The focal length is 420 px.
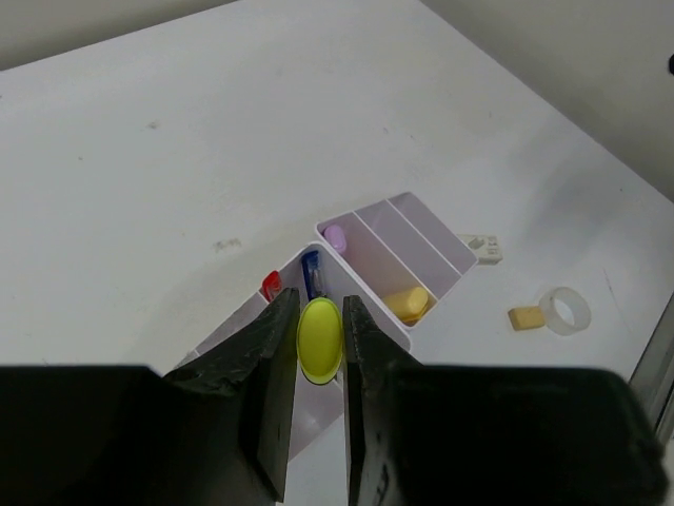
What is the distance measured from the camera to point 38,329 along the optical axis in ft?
1.082

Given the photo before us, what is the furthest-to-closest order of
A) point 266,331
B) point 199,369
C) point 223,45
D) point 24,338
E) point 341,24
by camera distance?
point 341,24 > point 223,45 > point 24,338 > point 266,331 > point 199,369

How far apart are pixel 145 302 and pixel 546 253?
44.4 cm

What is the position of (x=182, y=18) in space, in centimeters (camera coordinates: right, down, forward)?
(-20.5, -31.6, 54.3)

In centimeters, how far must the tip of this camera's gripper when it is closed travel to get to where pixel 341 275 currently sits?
12.3

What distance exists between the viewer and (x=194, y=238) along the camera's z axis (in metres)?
0.399

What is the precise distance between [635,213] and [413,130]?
337 millimetres

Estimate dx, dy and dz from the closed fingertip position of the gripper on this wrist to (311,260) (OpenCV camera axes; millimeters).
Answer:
(-11, -14, 128)

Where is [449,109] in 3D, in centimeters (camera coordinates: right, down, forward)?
(15.9, -20.9, 58.4)

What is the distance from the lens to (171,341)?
35.0 cm

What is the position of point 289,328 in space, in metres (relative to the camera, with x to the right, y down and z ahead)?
(-0.013, 0.019, 0.112)

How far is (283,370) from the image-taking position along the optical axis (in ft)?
0.261

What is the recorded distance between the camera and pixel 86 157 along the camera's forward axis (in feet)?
1.357

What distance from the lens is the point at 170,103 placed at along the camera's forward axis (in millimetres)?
471

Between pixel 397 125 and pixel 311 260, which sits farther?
pixel 397 125

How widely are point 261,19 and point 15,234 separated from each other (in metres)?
0.424

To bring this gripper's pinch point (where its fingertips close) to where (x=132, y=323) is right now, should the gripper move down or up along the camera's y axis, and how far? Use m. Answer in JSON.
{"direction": "down", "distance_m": 0.040}

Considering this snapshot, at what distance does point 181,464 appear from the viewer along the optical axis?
0.031 meters

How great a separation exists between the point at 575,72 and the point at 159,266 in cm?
67.9

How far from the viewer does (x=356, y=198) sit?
0.469 m

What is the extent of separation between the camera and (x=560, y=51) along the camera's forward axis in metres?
0.651

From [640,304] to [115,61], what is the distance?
27.22 inches

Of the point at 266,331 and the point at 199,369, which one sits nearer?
the point at 199,369

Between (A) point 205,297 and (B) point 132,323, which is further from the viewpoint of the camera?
(A) point 205,297

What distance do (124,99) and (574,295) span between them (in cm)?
55.6

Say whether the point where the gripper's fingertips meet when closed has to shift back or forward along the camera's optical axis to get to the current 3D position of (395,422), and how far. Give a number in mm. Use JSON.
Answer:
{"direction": "back", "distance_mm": 118}

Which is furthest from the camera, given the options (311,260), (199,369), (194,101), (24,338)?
(194,101)
